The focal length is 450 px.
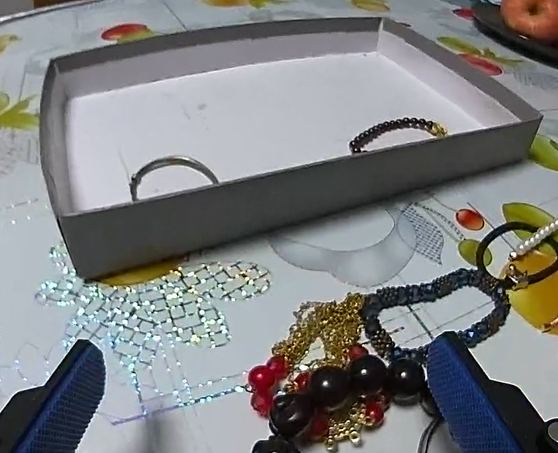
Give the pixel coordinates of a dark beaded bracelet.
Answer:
(401,133)

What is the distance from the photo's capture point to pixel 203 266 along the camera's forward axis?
0.633ft

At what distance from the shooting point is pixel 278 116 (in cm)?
29.1

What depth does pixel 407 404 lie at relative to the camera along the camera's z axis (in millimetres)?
149

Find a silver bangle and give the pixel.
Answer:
(170, 172)

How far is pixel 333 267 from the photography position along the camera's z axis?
198 mm

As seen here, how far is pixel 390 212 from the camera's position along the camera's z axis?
229 mm

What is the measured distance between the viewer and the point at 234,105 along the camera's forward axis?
298 mm

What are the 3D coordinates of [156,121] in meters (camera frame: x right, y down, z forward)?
(-0.079, -0.068, 0.277)

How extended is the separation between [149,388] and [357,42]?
1.136 feet

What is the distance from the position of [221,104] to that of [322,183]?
131 mm

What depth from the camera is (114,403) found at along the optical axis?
142 millimetres

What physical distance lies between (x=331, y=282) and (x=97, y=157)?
0.15 metres

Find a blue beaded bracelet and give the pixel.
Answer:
(441, 303)

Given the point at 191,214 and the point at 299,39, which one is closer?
the point at 191,214

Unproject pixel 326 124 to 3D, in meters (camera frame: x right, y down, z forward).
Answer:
(0.032, -0.067, 0.288)

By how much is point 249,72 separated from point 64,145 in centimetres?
16.0

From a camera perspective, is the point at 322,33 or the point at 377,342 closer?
the point at 377,342

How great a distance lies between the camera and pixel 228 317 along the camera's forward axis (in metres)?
0.17

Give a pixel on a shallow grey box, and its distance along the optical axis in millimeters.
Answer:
(289, 198), 197 millimeters
